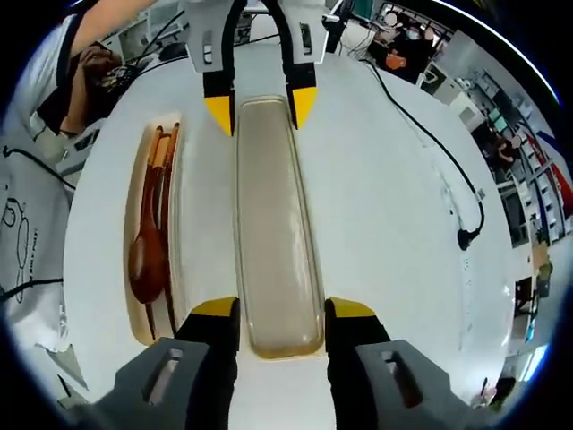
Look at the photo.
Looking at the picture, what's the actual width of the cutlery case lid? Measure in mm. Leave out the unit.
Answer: 52
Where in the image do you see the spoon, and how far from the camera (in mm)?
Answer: (146, 250), 121 millimetres
